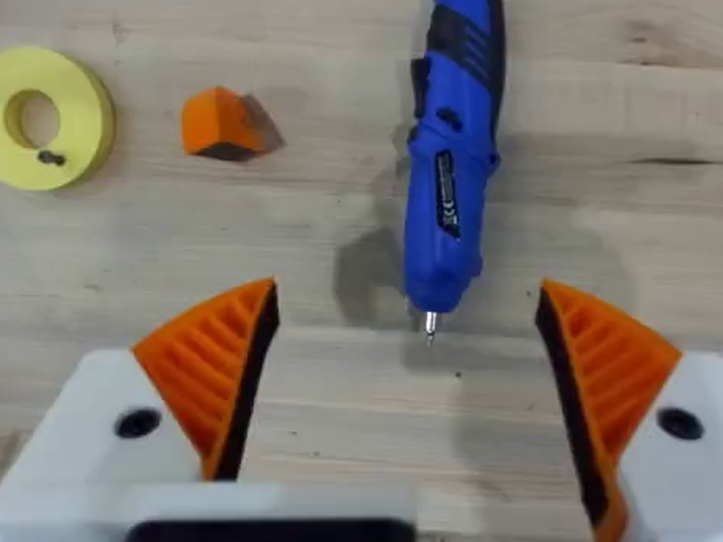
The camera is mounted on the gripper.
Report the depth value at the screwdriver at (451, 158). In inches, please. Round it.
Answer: 13 inches
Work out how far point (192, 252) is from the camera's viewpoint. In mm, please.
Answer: 389 millimetres
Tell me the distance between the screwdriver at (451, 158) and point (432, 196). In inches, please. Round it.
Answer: 1 inch
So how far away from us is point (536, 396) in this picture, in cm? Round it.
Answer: 38 centimetres
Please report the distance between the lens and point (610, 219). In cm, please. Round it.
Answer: 36 centimetres
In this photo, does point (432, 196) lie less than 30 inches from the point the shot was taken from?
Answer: Yes
